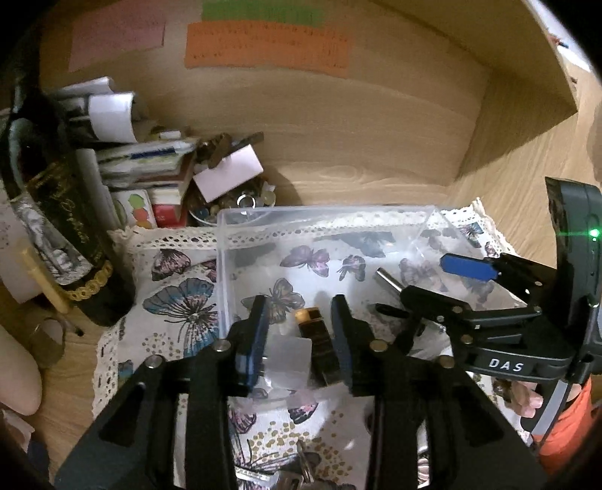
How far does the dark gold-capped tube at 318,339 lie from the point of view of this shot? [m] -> 0.178 m
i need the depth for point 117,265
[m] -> 0.172 m
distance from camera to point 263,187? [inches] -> 11.0 in
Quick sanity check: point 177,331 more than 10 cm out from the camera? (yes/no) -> yes
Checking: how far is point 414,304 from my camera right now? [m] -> 0.147 m
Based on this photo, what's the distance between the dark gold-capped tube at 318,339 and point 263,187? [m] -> 0.190 m
